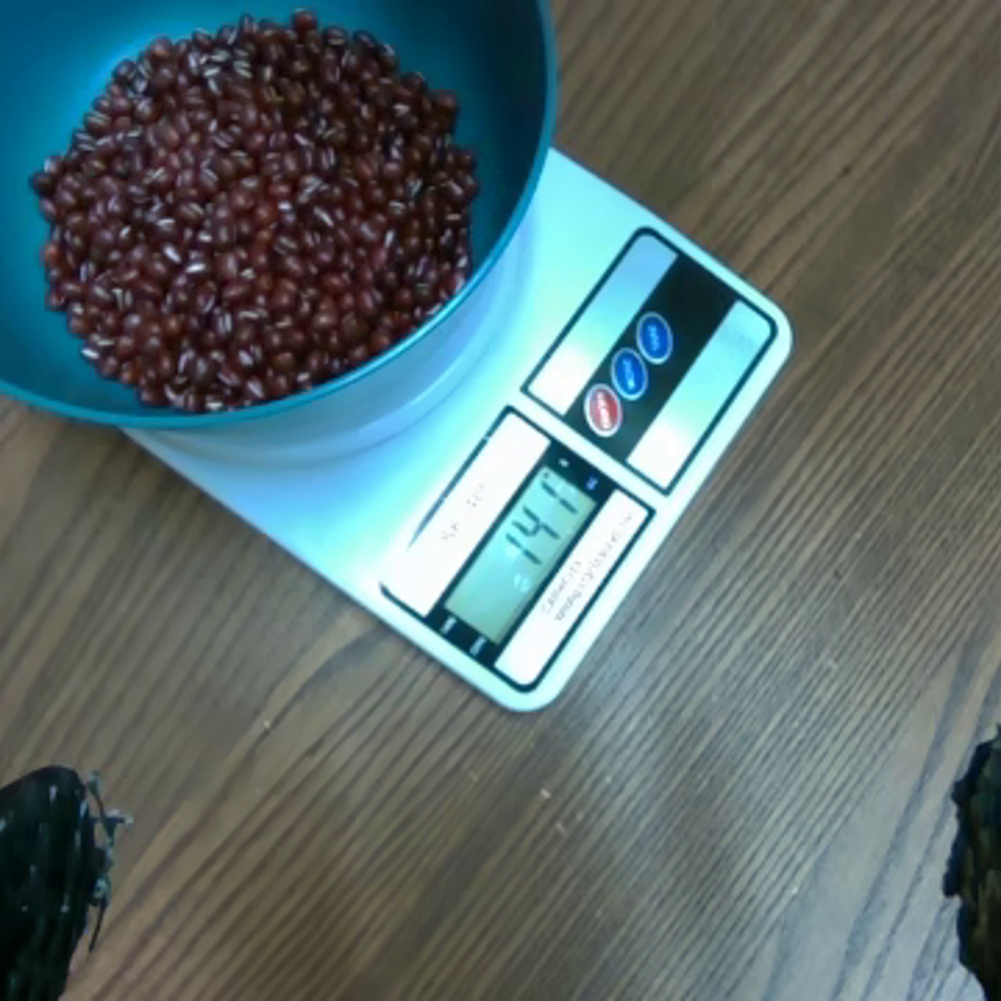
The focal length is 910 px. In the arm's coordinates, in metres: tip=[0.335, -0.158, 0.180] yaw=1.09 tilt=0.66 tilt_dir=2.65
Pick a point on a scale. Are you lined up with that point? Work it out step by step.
Scale: at (482, 490)
Going straight down, the gripper lands at: (529, 736)
Gap right in the image: about -0.015 m
Gap up in the image: about 0.071 m
Image right, in the arm's axes = (cos(yaw), sin(yaw)) = (cos(1.09), sin(1.09)) = (0.462, 0.887)
Image up, in the arm's axes = (-sin(yaw), cos(yaw)) = (-0.887, 0.462)
Move = gap right * image right + gap up * image up = -0.015 * (0.462, 0.887) + 0.071 * (-0.887, 0.462) = (-0.070, 0.019) m
Goal = tip + move = (0.335, -0.158) + (-0.070, 0.019) = (0.265, -0.139) m
Length of the move = sqrt((-0.070)^2 + 0.019^2) = 0.073 m
Lined up (within 0.02 m)? 0.073 >= 0.02, so no
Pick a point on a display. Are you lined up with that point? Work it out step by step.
Display: at (518, 557)
Going straight down, the gripper lands at: (529, 736)
Gap right in the image: about -0.004 m
Gap up in the image: about 0.052 m
Image right, in the arm's axes = (cos(yaw), sin(yaw)) = (cos(1.09), sin(1.09)) = (0.462, 0.887)
Image up, in the arm's axes = (-sin(yaw), cos(yaw)) = (-0.887, 0.462)
Move = gap right * image right + gap up * image up = -0.004 * (0.462, 0.887) + 0.052 * (-0.887, 0.462) = (-0.048, 0.020) m
Goal = tip + move = (0.335, -0.158) + (-0.048, 0.020) = (0.287, -0.138) m
Length of the move = sqrt((-0.048)^2 + 0.020^2) = 0.052 m
Lined up (within 0.02 m)? 0.052 >= 0.02, so no
